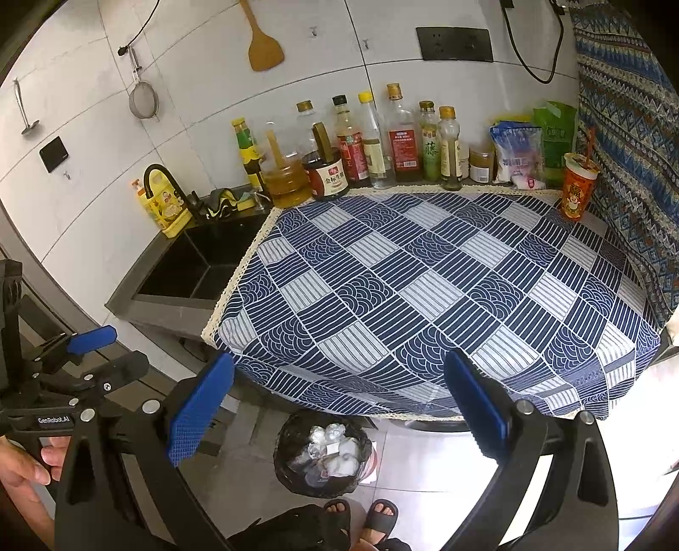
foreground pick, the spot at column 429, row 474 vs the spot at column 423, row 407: the spot at column 423, row 407
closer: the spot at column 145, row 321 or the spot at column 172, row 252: the spot at column 145, row 321
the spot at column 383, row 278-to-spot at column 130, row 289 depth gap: 22.4 cm
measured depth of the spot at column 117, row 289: 63.6 cm
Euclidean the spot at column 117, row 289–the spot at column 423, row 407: 93.5 cm
